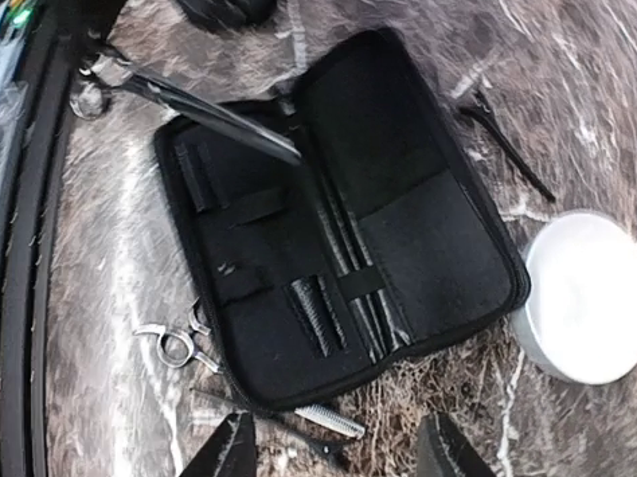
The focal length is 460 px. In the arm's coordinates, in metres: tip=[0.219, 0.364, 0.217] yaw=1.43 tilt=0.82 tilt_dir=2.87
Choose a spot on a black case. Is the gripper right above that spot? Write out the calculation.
Black case: at (352, 261)
Spot straight below the gripper: (294, 392)
Gap right in the image ≈ 0.038 m
Gap up in the image ≈ 0.088 m
Image right, in the arm's axes = (cos(yaw), sin(yaw)) = (cos(1.43), sin(1.43)) = (0.140, 0.990)
Image up, in the arm's axes = (-sin(yaw), cos(yaw)) = (-0.990, 0.140)
Move = gap right × image right + gap up × image up = 0.038 × (0.140, 0.990) + 0.088 × (-0.990, 0.140) = (-0.082, 0.050) m
Target = tip + move = (0.219, 0.364) + (-0.082, 0.050) = (0.137, 0.414) m
Length of the move = √((-0.082)² + 0.050²) = 0.096 m
Lined up (within 0.02 m)? 0.096 ≥ 0.02, so no
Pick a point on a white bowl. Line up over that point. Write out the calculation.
White bowl: at (585, 324)
Spot straight below the gripper: (294, 392)
Gap right in the image ≈ 0.183 m
Gap up in the image ≈ 0.034 m
Image right, in the arm's axes = (cos(yaw), sin(yaw)) = (cos(1.43), sin(1.43)) = (0.140, 0.990)
Image up, in the arm's axes = (-sin(yaw), cos(yaw)) = (-0.990, 0.140)
Move = gap right × image right + gap up × image up = 0.183 × (0.140, 0.990) + 0.034 × (-0.990, 0.140) = (-0.008, 0.186) m
Target = tip + move = (0.219, 0.364) + (-0.008, 0.186) = (0.211, 0.550) m
Length of the move = √((-0.008)² + 0.186²) = 0.186 m
Lined up to begin with (within 0.02 m)? 0.186 ≥ 0.02, so no
